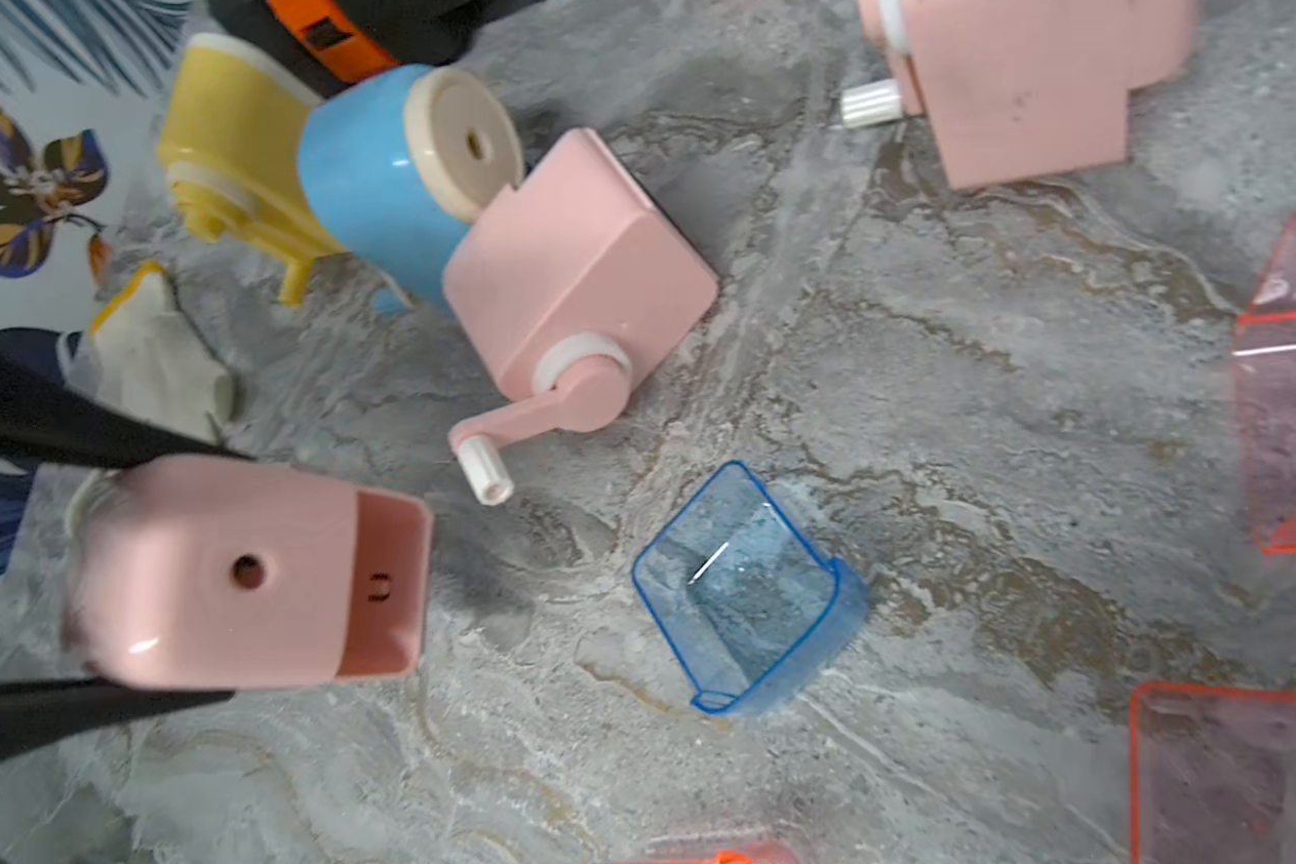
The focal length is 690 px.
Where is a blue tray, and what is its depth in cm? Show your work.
Location: (746, 592)
Edge pixels: (661, 527), (811, 674)
Apparent span = √((811 - 661)² + (674 - 527)²) = 210 px
True span ≈ 7.4 cm
Depth = focal length · true span / apparent span = 690 · 7.4 / 210 = 24.3 cm
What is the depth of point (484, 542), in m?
0.287
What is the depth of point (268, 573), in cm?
18.4
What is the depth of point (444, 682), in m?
0.278
